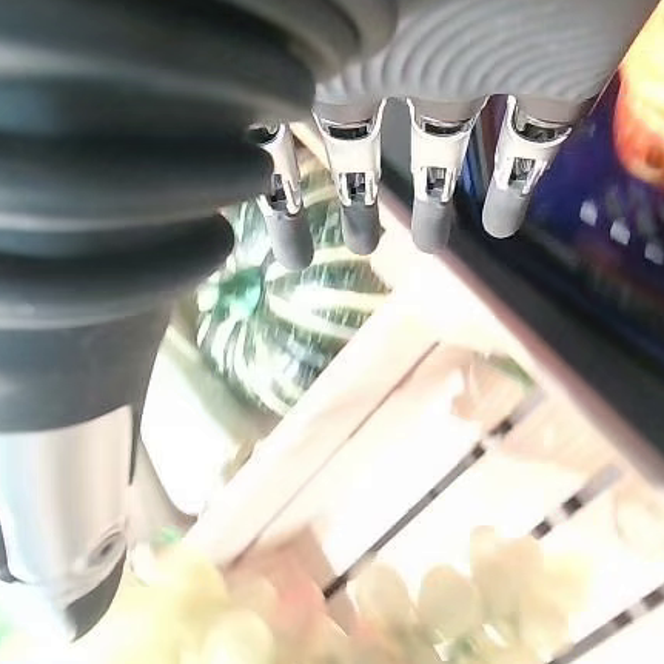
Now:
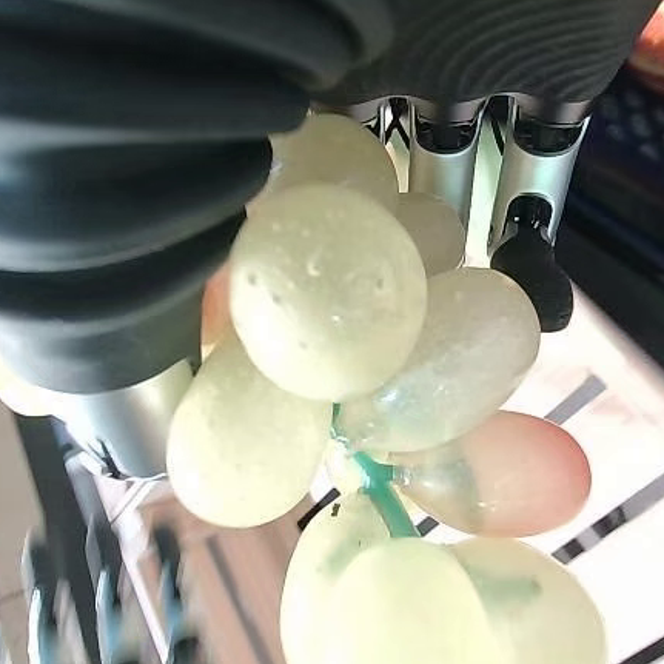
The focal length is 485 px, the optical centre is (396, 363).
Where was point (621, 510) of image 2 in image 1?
[647, 609]
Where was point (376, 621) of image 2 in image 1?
out of view
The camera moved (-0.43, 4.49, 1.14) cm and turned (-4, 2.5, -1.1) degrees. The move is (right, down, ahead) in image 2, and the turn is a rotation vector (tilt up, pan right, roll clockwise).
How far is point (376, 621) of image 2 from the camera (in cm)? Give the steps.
Same point in image 1: out of view, so can't triangulate
Depth ≈ 7.2 cm
